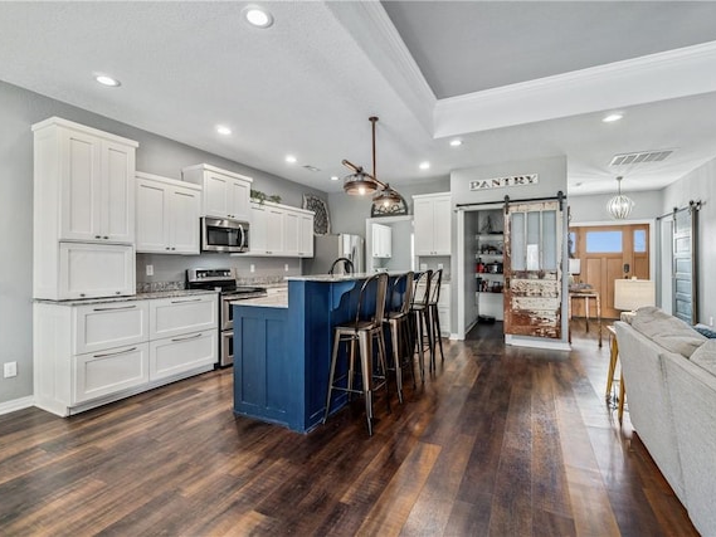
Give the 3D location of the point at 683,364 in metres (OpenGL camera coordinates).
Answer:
(1.48, -0.43, -1.49)

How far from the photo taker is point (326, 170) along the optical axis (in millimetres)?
5614

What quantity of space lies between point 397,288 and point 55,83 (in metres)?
3.70

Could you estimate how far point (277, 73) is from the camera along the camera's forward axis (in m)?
2.79

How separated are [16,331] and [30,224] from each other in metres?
0.94

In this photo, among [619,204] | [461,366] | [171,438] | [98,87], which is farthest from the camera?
[619,204]

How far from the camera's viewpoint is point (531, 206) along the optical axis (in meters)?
4.88

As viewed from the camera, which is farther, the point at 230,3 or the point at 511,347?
the point at 511,347

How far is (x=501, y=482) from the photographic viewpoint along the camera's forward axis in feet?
6.18

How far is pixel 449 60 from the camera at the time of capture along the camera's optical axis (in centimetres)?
310

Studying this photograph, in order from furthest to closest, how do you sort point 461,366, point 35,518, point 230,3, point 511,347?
point 511,347 → point 461,366 → point 230,3 → point 35,518

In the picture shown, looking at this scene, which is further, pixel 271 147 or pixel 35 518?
pixel 271 147

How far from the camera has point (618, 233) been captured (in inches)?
288

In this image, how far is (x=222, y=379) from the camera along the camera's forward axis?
3752 millimetres

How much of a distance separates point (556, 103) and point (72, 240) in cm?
477

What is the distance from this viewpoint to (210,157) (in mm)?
4840

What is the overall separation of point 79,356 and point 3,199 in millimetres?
1486

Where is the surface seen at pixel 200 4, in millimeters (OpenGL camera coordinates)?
(-945, 1595, -2083)

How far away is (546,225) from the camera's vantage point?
486cm

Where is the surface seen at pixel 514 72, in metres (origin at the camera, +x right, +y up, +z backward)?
(1.54, 1.93, -3.29)

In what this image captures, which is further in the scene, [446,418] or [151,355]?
[151,355]

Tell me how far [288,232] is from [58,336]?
3391mm

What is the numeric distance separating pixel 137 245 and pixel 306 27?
2.80 metres
